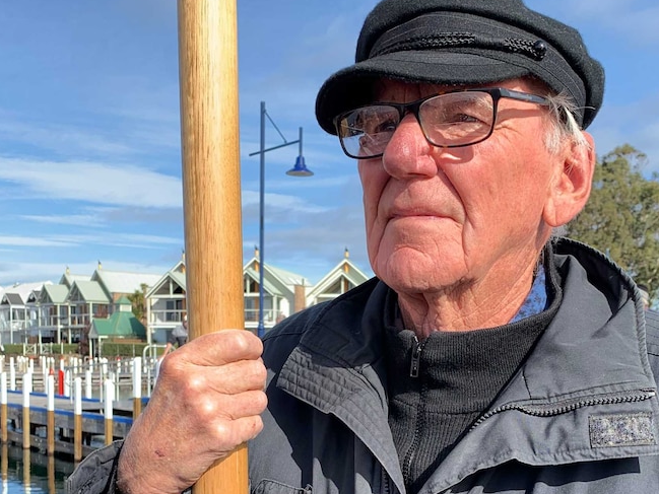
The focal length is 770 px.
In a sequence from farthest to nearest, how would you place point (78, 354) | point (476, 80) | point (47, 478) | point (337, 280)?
point (78, 354) → point (337, 280) → point (47, 478) → point (476, 80)

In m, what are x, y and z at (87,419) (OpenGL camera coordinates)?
(-6.58, -4.70, -20.90)

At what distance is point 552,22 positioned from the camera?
2.06 metres

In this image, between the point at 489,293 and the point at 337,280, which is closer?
the point at 489,293

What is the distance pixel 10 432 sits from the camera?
24674 mm

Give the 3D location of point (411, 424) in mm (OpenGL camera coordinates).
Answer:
(222, -481, -2108)

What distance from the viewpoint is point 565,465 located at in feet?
5.98

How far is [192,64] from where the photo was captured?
1.76 meters

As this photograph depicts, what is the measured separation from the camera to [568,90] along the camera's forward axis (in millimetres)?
2088

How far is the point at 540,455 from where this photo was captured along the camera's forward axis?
5.92 ft

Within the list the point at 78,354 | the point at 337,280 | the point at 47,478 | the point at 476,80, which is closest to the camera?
the point at 476,80

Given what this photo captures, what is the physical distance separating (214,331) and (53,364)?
1782 inches

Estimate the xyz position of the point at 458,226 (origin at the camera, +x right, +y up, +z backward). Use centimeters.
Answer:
(33, 5, -201)

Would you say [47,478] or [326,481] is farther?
[47,478]

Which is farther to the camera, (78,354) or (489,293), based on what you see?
(78,354)

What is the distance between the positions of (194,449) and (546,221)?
1.16m

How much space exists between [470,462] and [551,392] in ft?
0.86

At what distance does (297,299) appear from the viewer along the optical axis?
1806 inches

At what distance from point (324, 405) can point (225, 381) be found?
0.47m

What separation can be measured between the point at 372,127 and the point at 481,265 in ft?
1.61

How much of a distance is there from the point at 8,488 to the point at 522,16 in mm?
19661

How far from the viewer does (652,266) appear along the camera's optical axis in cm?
3743

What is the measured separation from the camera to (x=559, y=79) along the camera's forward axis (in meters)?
2.05
